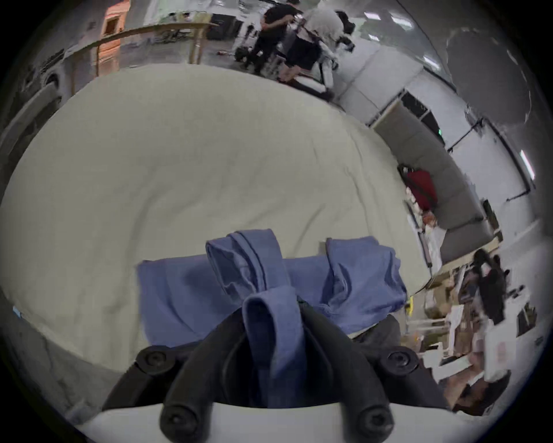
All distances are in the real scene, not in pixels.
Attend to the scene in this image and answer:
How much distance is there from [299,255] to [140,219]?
253mm

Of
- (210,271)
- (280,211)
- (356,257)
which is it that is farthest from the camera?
(280,211)

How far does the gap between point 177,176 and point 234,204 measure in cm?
11.3

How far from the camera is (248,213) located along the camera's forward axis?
0.261 meters

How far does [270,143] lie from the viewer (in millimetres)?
374

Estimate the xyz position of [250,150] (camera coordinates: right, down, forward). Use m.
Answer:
(-0.057, -0.158, 0.336)

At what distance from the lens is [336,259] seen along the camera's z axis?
9.16 inches

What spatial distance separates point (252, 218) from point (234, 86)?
2.007 ft

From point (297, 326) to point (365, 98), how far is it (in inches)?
132.49

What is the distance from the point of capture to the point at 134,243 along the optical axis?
0.549ft

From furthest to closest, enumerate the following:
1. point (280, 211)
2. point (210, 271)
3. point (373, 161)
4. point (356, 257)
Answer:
point (373, 161) > point (280, 211) > point (356, 257) > point (210, 271)

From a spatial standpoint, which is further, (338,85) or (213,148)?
(338,85)

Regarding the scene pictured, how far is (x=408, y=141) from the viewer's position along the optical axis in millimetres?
769

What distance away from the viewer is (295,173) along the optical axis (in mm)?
356

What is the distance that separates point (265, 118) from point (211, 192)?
1.088 feet

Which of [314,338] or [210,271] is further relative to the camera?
[210,271]

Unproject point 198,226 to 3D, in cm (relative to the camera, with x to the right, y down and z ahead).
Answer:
(-11.2, 0.7, 21.7)

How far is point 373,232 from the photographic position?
378mm

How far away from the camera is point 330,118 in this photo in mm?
694

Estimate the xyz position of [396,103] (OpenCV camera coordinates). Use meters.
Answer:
(0.911, -0.899, 0.799)

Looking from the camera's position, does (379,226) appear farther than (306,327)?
Yes

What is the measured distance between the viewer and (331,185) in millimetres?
390

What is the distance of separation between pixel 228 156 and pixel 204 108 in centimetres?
21.7
